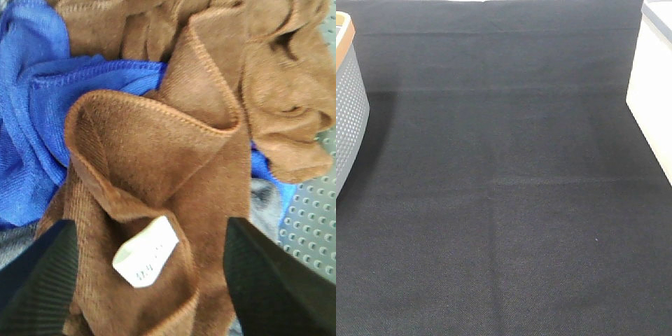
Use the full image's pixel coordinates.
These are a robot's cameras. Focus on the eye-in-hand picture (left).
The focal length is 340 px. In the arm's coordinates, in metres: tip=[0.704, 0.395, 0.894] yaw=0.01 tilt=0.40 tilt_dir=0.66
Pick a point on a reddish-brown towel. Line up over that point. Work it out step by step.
Reddish-brown towel: pixel (172, 148)
Going straight down, the gripper lands at: (122, 213)
Offset right in the picture ~ 0.038 m
Offset up in the picture ~ 0.025 m
Picture right, in the arm's axes = (cos(yaw), sin(yaw)) = (cos(0.01), sin(0.01)) = (1.000, 0.010)
Picture up, in the arm's axes = (-sin(yaw), cos(yaw)) = (-0.010, 1.000)
Move = offset right * picture right + offset up * picture up = 0.038 * (1.000, 0.010) + 0.025 * (-0.010, 1.000) = (0.038, 0.025) m
Goal = tip + move = (0.704, 0.395) + (0.038, 0.025) = (0.742, 0.420) m
Length of the move = sqrt(0.038**2 + 0.025**2) = 0.045 m
Lined up before the move (within 0.02 m)? 0.045 >= 0.02, so no
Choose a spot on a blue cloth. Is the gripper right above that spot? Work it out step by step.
Blue cloth: pixel (5, 141)
Going straight down, the gripper lands at: (122, 213)
Offset right in the picture ~ -0.050 m
Offset up in the picture ~ 0.027 m
Picture right, in the arm's axes = (cos(yaw), sin(yaw)) = (cos(0.01), sin(0.01)) = (1.000, 0.010)
Picture up, in the arm's axes = (-sin(yaw), cos(yaw)) = (-0.010, 1.000)
Move = offset right * picture right + offset up * picture up = -0.050 * (1.000, 0.010) + 0.027 * (-0.010, 1.000) = (-0.050, 0.026) m
Goal = tip + move = (0.704, 0.395) + (-0.050, 0.026) = (0.654, 0.421) m
Length of the move = sqrt((-0.050)**2 + 0.026**2) = 0.056 m
Lined up (within 0.02 m)? 0.056 >= 0.02, so no
